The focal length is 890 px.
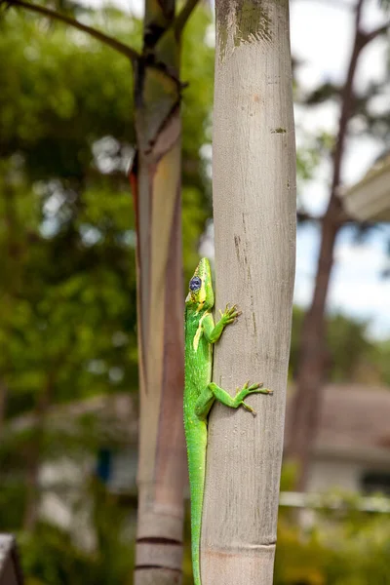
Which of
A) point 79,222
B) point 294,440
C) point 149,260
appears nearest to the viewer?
point 149,260

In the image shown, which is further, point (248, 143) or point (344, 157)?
point (344, 157)

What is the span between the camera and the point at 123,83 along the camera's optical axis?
33.0ft

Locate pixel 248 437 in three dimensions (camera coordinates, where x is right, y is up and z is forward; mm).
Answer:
(120, -328, 2021)

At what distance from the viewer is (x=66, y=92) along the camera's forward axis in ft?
32.6

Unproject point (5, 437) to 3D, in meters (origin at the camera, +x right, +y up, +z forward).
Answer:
(-2.77, -2.12, 13.05)

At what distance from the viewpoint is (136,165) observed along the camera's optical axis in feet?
10.9

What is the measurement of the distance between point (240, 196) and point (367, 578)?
6674 millimetres

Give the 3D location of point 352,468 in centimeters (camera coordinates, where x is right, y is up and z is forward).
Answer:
(349, -390, 1978)

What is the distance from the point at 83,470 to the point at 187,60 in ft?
21.0

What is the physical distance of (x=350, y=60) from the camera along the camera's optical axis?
1448 centimetres

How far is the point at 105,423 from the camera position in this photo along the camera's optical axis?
1297 centimetres

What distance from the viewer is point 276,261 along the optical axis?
2.06 m

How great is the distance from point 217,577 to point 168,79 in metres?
1.99

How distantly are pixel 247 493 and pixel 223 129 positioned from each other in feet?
2.84

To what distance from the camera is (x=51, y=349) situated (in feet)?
34.1

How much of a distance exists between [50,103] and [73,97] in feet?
0.95

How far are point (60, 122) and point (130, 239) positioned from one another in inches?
61.9

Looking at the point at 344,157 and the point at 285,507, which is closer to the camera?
the point at 285,507

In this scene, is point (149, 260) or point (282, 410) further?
point (149, 260)

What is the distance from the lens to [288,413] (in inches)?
792

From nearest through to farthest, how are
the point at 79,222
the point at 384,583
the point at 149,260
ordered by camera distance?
1. the point at 149,260
2. the point at 384,583
3. the point at 79,222

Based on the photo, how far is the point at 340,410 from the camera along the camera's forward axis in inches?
835
